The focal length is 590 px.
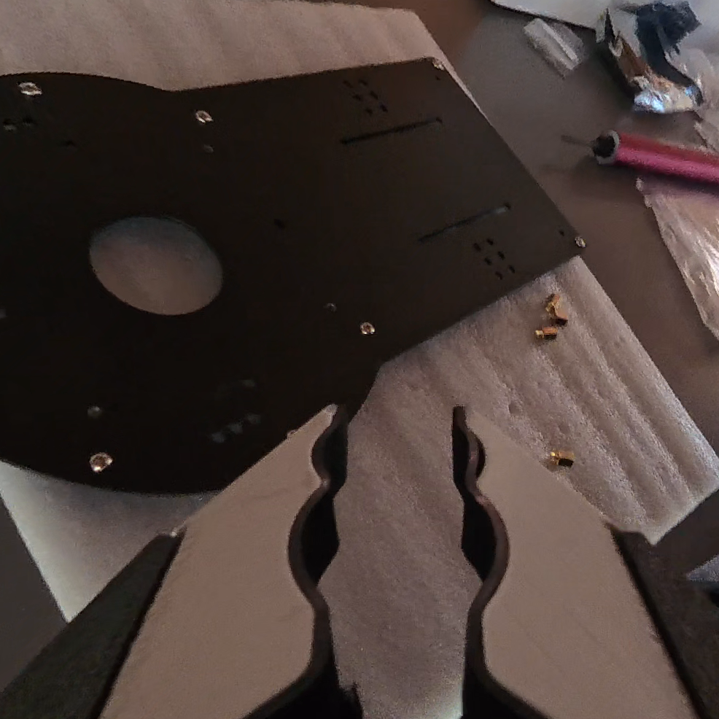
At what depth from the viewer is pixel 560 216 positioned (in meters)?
0.316

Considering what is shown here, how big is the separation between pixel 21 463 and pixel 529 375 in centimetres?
19.1

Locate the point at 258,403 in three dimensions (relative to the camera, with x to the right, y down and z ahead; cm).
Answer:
(-3.2, 1.6, 19.2)

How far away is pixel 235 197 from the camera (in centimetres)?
23.6

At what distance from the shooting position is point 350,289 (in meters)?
0.234

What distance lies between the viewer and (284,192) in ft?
0.809

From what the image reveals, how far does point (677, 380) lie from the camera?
0.305 m

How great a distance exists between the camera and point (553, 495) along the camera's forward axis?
0.098m

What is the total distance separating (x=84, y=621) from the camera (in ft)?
0.250

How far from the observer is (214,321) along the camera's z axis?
203 millimetres

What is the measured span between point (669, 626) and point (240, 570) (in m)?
0.060

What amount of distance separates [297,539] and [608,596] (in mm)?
47

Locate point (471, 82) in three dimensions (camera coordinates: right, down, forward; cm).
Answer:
(6.6, -15.3, 37.0)

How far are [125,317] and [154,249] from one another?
0.035m

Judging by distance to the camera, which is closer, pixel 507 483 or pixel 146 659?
pixel 146 659

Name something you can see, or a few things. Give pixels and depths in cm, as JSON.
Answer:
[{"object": "white foam sheet", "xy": [402, 543], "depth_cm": 19.2}, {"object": "black metal plate", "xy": [133, 254], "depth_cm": 21.3}, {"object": "pink cylinder", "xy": [686, 165], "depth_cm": 40.3}]
